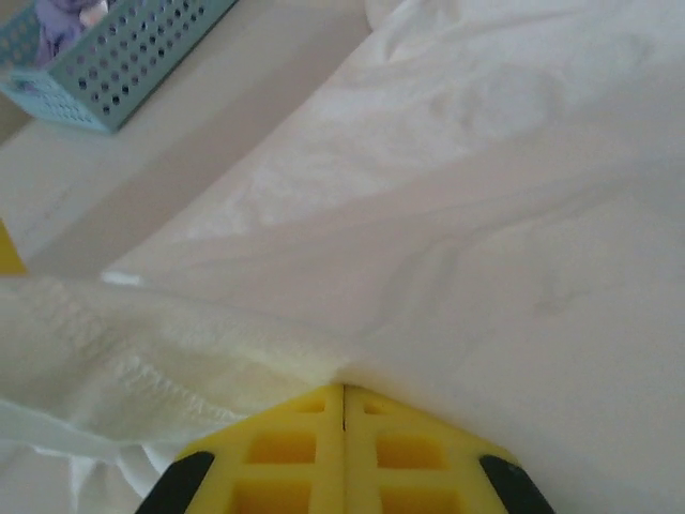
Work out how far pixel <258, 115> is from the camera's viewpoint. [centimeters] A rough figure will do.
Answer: 38
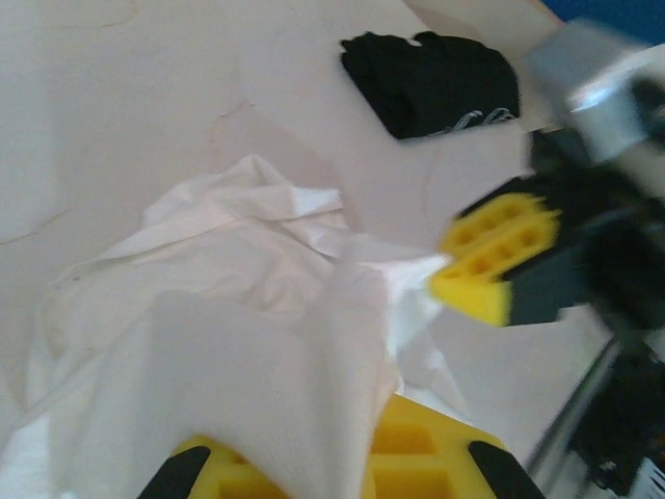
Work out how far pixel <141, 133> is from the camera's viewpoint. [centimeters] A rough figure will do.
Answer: 41
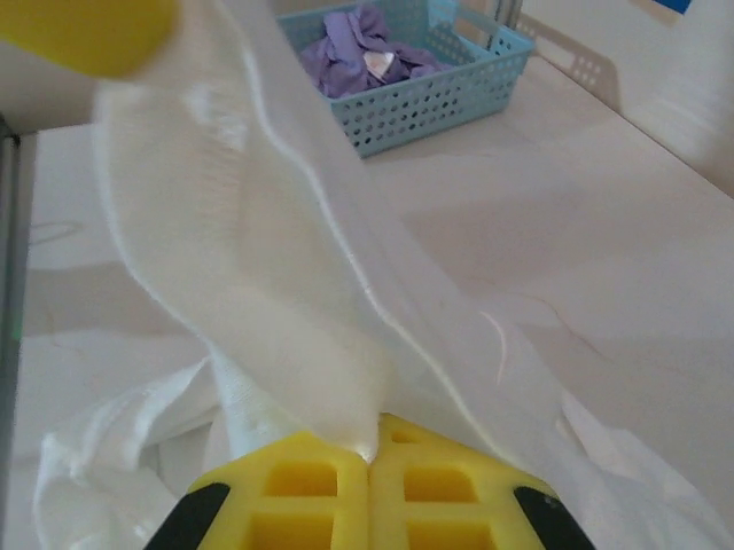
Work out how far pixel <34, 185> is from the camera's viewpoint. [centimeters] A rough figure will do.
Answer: 45
